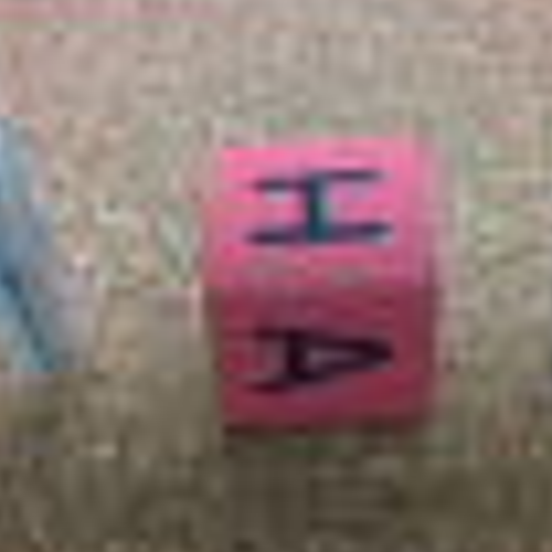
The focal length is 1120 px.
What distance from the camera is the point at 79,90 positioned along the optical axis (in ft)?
0.870

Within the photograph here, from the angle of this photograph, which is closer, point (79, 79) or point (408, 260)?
point (408, 260)

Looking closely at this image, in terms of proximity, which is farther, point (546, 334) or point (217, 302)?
point (546, 334)

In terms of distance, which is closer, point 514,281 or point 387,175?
point 387,175

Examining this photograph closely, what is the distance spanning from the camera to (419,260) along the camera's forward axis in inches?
6.54

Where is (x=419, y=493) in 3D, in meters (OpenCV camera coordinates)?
(0.023, 0.036, 0.181)

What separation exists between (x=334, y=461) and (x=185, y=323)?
42 mm

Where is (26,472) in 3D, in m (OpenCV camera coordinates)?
(-0.042, 0.033, 0.189)

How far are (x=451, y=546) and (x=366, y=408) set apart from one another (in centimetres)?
2.7

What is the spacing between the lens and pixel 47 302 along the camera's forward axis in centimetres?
19.2

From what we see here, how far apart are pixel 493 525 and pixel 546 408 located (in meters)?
0.026

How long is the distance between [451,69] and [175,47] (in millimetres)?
67

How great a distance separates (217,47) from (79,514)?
13.3cm

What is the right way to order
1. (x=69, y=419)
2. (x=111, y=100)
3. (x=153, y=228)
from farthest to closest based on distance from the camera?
1. (x=111, y=100)
2. (x=153, y=228)
3. (x=69, y=419)

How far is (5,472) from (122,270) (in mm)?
49

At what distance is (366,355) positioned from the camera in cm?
17.7

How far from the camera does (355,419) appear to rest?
192 mm

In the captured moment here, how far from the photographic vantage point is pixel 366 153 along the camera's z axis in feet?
0.602

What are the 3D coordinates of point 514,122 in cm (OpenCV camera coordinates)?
(5.4, -3.5, 24.9)

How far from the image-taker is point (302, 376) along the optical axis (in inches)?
7.10

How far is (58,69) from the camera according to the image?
0.272 meters

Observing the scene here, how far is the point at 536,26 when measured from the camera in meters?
0.274

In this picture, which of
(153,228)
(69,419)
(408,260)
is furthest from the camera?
(153,228)
